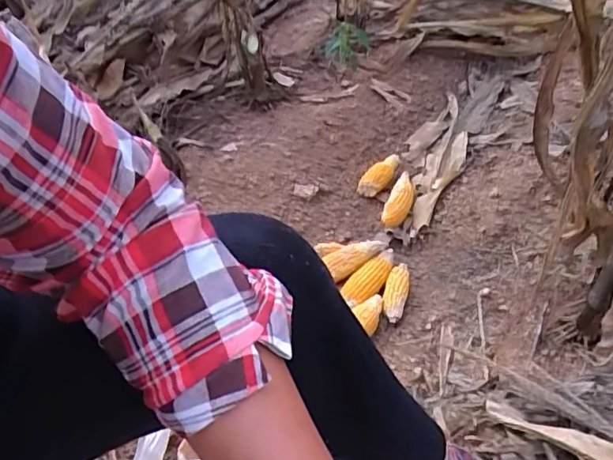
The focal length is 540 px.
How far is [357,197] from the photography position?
1093mm

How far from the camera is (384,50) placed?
1325 mm

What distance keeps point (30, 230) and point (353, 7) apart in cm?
127.5

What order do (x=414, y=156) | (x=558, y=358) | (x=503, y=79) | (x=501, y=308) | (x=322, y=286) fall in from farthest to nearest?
(x=503, y=79) > (x=414, y=156) > (x=501, y=308) > (x=558, y=358) > (x=322, y=286)

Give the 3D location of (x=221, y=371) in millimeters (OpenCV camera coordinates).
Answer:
(-43, 72, 274)

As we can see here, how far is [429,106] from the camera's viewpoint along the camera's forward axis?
126.6 cm

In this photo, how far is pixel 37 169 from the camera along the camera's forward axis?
0.811 ft

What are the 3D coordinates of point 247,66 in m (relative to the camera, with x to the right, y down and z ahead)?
(-0.127, -0.353, 1.163)

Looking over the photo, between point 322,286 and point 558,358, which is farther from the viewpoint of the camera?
point 558,358

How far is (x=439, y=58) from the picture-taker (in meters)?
1.392

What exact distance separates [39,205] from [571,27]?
0.583 meters

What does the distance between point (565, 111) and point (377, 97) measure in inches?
16.51

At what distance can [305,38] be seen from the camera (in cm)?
139.0

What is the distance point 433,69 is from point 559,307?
718 mm

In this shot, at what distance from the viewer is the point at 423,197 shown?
107.3 centimetres

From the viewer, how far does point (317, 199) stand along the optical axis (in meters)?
1.056

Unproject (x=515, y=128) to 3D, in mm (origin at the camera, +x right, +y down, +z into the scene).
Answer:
(465, -226, 1195)

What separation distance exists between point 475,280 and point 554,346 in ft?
0.562

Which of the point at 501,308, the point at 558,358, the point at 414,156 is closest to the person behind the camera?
the point at 558,358

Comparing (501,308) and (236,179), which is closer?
(501,308)

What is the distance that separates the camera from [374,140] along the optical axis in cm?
119.9

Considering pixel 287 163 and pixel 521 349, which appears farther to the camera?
pixel 287 163

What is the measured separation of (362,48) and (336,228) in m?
0.488
